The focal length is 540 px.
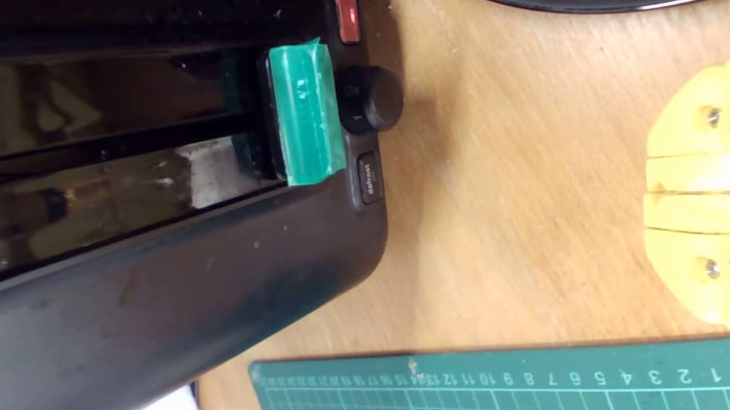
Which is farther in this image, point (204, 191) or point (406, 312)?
point (406, 312)

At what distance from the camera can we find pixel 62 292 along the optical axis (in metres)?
0.173

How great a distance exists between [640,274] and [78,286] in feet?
0.776

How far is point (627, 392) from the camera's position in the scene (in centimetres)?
27.3

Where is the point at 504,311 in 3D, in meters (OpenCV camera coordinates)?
(0.079, 0.060, 0.310)

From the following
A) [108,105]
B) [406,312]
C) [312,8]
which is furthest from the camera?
[406,312]

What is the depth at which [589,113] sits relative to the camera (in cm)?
25.5

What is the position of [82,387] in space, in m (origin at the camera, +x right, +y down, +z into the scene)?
(-0.098, 0.063, 0.185)

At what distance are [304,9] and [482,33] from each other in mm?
92

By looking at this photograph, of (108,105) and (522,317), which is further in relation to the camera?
(522,317)

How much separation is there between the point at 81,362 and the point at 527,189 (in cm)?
21.6

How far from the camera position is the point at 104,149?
7.17 inches

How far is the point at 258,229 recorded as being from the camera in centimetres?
23.3

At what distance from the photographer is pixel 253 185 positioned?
230mm

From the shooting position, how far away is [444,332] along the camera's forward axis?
34.2 centimetres

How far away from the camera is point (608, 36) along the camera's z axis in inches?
9.54

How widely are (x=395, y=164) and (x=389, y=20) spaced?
0.085 meters

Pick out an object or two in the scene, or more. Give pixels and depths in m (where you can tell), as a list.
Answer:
- toaster (133,293): 0.193 m
- defrost button (369,176)
- black dial (371,100): 0.261 m
- red-lit button (346,17): 0.271 m
- teal lever (302,115): 0.233 m
